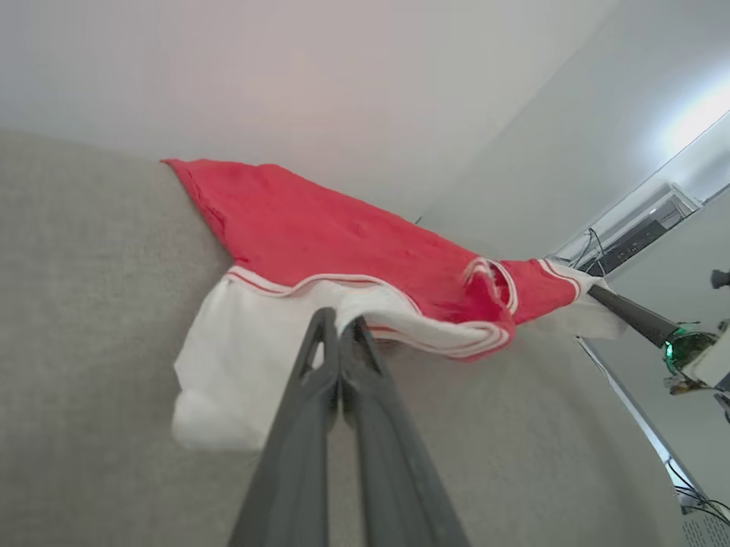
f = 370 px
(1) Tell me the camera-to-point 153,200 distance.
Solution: 25.2cm
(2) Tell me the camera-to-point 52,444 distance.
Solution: 13.9cm
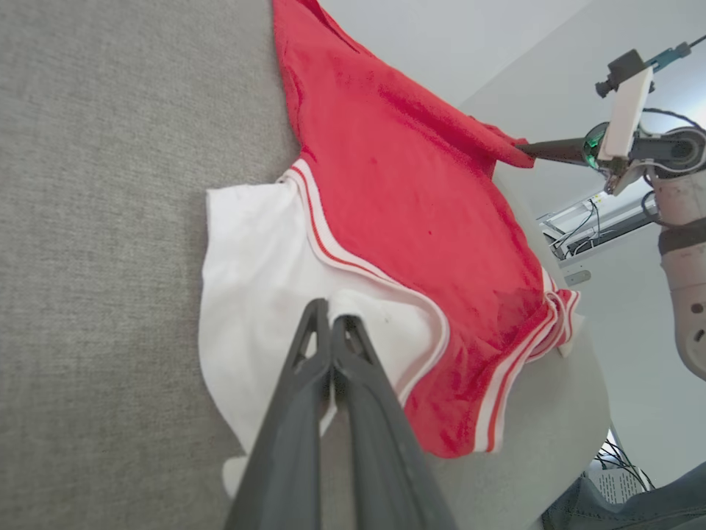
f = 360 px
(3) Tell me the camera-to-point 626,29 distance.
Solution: 69.7cm
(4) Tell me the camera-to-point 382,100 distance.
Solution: 27.9cm
